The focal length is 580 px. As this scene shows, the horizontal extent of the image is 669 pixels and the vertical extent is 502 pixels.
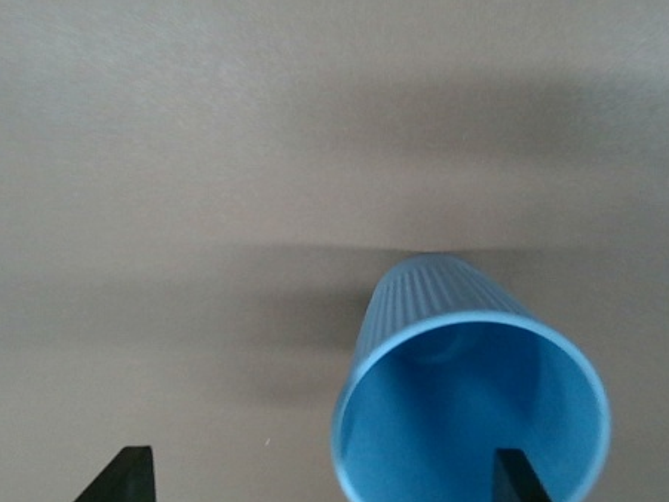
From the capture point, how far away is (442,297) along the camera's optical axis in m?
0.18

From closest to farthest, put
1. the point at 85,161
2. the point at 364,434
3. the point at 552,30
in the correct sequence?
the point at 364,434
the point at 552,30
the point at 85,161

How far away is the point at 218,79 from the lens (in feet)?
0.81

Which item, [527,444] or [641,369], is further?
[641,369]

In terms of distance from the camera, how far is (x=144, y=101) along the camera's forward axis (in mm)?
249

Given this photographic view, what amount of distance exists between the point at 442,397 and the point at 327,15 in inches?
6.69

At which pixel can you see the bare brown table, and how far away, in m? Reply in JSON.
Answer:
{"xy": [103, 125], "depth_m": 0.252}

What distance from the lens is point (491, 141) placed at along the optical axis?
0.813ft

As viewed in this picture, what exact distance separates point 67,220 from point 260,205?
88 millimetres

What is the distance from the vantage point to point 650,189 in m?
0.25

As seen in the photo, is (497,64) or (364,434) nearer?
(364,434)

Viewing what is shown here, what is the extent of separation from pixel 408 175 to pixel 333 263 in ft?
0.17

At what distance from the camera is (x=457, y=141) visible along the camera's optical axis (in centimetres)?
24.8

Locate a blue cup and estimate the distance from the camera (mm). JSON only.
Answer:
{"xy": [470, 415], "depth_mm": 238}

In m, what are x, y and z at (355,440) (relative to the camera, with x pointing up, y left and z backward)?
(-0.066, -0.007, -0.198)

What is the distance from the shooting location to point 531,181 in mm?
252

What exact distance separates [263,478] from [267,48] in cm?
21.1

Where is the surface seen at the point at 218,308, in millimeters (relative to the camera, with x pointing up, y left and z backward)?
(-27, 54, -273)

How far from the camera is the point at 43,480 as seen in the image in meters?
0.30
